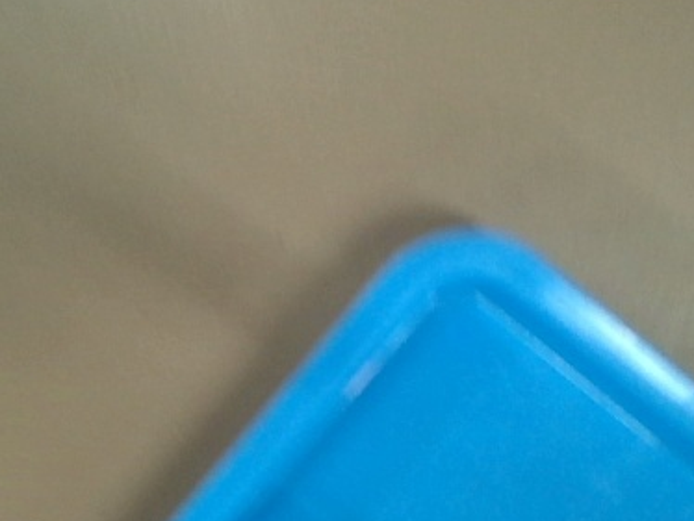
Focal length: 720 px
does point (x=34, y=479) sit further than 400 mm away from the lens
no
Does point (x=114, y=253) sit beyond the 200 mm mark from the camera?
yes
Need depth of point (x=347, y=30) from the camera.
approximately 261 mm
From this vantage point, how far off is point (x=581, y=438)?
approximately 275 mm
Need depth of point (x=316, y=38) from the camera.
approximately 261 mm
